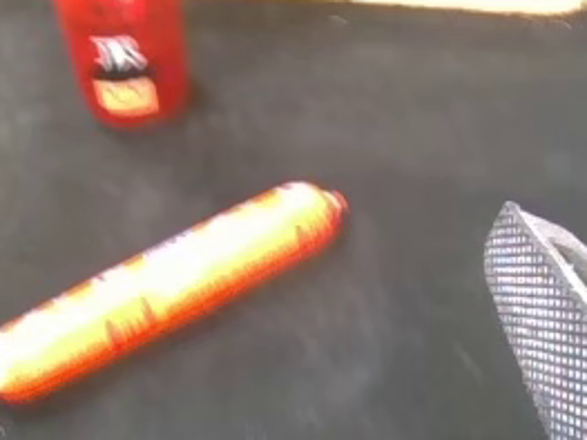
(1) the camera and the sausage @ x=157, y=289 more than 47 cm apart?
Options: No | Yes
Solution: No
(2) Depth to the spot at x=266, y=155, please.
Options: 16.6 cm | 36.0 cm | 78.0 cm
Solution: 36.0 cm
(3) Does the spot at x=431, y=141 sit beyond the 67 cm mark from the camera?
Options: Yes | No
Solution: No
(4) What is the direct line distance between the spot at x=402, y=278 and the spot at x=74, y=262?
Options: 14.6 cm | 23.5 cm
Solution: 14.6 cm
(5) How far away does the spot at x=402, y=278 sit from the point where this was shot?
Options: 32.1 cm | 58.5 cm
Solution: 32.1 cm
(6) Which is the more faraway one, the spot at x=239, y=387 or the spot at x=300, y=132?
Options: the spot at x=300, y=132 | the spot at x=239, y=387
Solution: the spot at x=300, y=132
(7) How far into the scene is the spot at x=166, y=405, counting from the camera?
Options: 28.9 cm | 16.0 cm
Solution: 28.9 cm
